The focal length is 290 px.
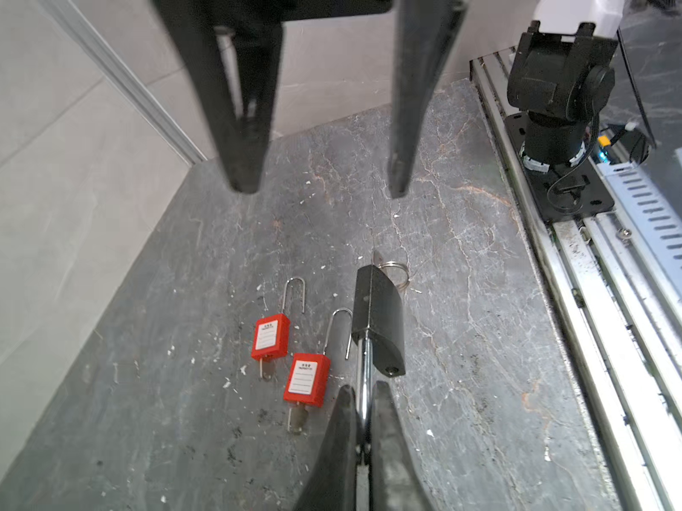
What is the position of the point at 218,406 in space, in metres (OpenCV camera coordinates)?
(-0.143, 0.168, 0.363)

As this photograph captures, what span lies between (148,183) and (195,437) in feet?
1.865

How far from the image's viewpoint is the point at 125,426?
0.403 metres

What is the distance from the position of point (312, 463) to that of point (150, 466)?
205 mm

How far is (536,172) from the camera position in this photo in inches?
13.52

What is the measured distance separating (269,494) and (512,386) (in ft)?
0.809

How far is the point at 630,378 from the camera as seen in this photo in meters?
0.219

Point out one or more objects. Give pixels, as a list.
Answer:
- black padlock (377, 322)

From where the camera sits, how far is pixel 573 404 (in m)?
0.227

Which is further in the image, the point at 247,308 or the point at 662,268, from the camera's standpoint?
the point at 247,308

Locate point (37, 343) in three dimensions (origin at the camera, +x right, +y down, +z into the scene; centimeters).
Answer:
(-47.8, 13.0, 50.5)

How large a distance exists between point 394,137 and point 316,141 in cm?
56.7

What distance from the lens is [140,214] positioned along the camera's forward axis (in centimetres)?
67.3

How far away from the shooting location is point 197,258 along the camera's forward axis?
0.548 meters

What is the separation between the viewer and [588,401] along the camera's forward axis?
8.84 inches

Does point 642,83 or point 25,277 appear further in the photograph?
point 25,277

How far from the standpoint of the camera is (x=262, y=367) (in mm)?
367

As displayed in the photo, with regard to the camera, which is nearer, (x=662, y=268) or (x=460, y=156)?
(x=662, y=268)
